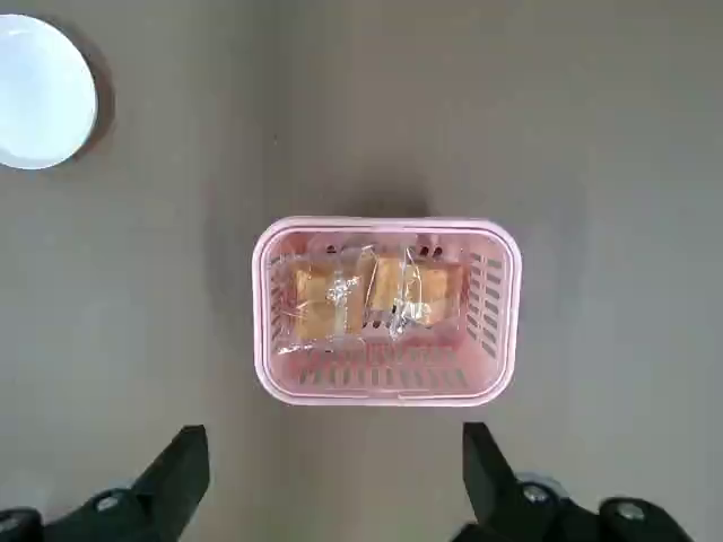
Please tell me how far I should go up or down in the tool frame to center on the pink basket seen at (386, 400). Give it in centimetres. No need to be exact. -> Down 11 cm
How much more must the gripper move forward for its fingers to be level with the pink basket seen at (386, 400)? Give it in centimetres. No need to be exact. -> Approximately 29 cm
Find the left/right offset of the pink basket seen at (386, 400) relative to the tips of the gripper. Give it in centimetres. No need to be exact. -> Right 3 cm
